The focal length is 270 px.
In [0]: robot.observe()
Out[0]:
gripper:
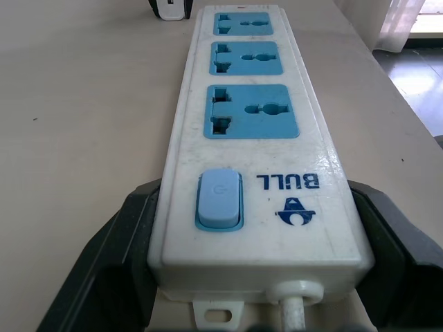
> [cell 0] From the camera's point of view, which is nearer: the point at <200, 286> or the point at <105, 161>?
point at <200, 286>
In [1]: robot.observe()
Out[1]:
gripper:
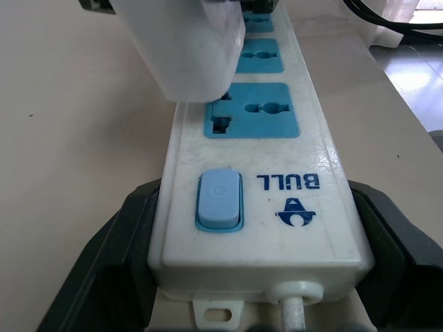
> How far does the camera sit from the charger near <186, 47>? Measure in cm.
6.8
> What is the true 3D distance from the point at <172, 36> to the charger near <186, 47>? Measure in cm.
0.4
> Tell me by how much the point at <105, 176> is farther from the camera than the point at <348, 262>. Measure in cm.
5.3
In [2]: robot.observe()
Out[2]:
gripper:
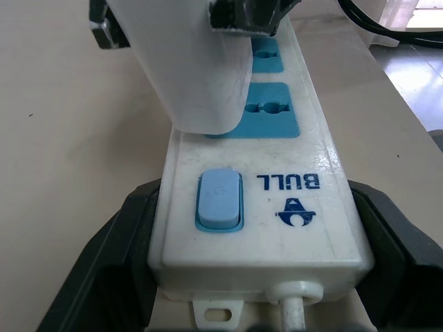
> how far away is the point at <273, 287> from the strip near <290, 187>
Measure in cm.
2.8
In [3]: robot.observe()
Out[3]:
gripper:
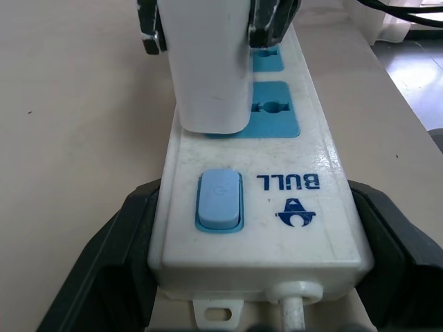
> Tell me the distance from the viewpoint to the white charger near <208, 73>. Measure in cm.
7.3
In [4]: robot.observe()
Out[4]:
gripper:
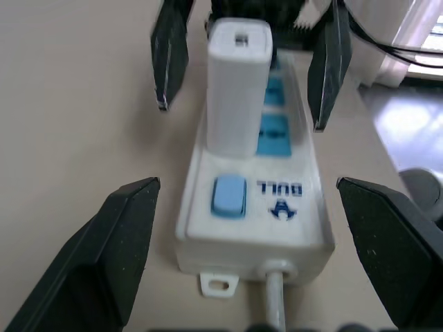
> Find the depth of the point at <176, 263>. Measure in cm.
11.3
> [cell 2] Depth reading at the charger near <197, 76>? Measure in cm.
6.3
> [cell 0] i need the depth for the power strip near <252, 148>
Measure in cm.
8.9
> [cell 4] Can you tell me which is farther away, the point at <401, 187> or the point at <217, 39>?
point at <401, 187>
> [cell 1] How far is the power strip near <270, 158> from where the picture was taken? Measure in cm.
8.5
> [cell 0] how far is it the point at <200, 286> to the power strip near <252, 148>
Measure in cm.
4.4
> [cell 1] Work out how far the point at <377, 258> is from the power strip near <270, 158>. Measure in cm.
3.9
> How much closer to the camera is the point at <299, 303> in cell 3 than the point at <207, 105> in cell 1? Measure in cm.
3.0
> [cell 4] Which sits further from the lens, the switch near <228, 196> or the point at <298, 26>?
point at <298, 26>
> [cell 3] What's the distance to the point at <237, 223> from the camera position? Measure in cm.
7.4
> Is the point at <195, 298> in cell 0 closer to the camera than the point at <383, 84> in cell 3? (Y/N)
Y
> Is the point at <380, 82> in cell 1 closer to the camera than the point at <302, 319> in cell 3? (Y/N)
N
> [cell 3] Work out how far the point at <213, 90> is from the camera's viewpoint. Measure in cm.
7.8
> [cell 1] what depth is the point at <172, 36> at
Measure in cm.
6.6
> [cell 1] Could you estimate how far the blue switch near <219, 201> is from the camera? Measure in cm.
7.2
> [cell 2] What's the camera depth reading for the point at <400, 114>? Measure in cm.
14.3
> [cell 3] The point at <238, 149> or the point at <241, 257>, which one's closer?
point at <241, 257>
